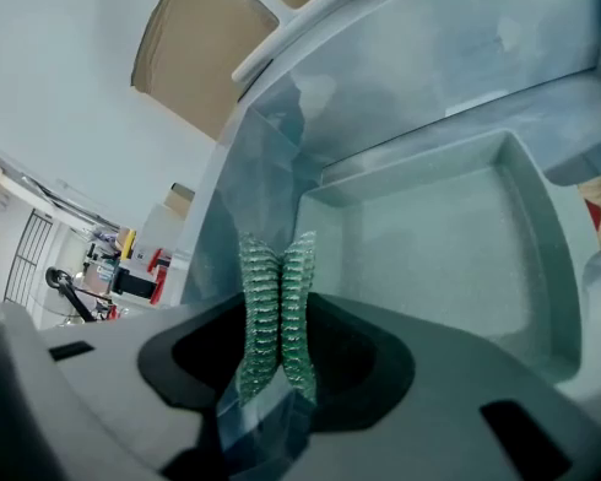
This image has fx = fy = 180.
distance pixel (271, 210) and pixel (172, 54)
[inches] Answer in JSON.
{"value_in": 13.3}
Depth reading at pixel (271, 210)? [inches] Answer in JSON.
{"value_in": 6.4}
I'd like to know how much farther pixel (124, 241) is than pixel (157, 193) from where the camera is. [inches] Answer in JSON.
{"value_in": 31.9}
Order pixel (242, 165) and pixel (117, 281) by distance to the camera: which is closest? Answer in JSON.
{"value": "pixel (242, 165)"}
does pixel (348, 233) sit further than 10 inches away from the lens
Answer in JSON.
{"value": false}
Depth of pixel (172, 54) from the viewer? [inches] Answer in JSON.
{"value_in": 6.6}
Taking depth into account, what's the distance between pixel (157, 193) and pixel (117, 281)? [inches] Answer in JSON.
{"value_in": 18.7}
Distance, pixel (242, 165) to pixel (124, 241)? [inches] Answer in JSON.
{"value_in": 89.0}
